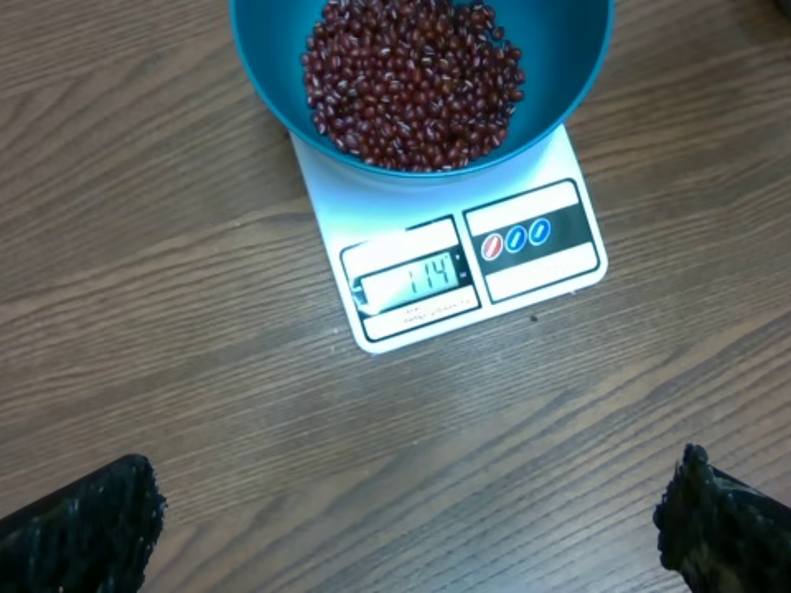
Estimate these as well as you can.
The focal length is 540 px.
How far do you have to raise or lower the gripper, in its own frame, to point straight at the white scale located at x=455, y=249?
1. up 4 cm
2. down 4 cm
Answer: 2
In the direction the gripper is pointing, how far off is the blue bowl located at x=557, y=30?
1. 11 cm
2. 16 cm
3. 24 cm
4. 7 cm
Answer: 3
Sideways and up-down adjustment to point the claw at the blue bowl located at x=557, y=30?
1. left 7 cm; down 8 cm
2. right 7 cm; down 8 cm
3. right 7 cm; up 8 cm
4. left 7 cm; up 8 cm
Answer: 3
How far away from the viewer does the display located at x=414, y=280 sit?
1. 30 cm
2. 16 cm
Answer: 1
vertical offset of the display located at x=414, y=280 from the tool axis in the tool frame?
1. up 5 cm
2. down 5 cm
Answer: 2
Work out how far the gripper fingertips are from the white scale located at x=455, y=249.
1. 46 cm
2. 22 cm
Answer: 2
